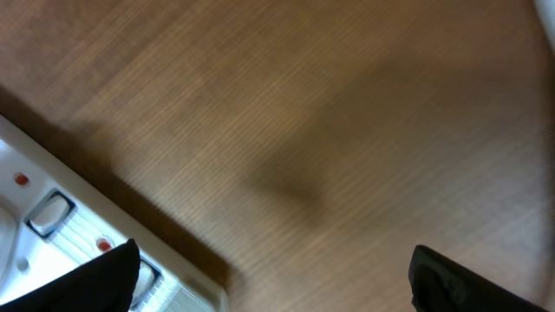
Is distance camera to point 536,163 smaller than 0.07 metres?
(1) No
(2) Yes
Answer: 1
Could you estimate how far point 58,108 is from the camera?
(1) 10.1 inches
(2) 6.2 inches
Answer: 2
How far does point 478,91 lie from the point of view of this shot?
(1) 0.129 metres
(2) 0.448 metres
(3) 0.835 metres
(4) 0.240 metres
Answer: 1
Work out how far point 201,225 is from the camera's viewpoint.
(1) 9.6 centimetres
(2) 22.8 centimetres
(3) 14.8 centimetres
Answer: 3
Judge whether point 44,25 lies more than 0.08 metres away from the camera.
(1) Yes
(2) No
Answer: 1
